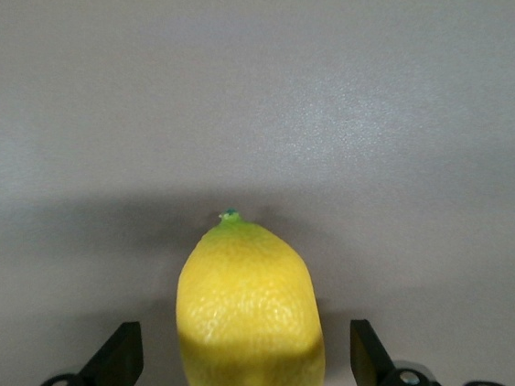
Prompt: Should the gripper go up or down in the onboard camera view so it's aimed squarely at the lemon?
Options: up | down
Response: up

